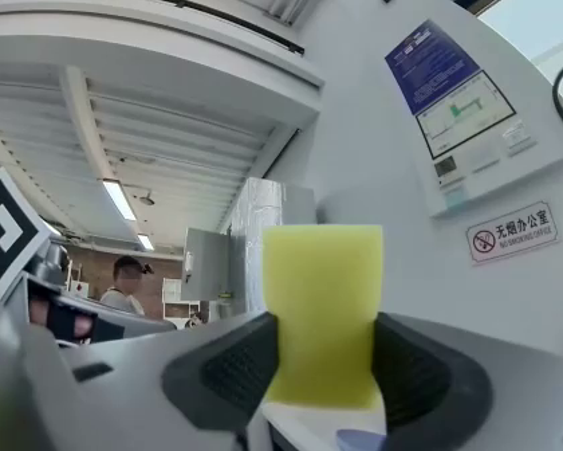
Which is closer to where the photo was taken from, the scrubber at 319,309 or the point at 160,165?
The scrubber at 319,309 is nearer.
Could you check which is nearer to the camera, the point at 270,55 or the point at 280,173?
Going with the point at 270,55.
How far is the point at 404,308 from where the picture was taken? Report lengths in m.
Roughly 0.60 m from the viewpoint.
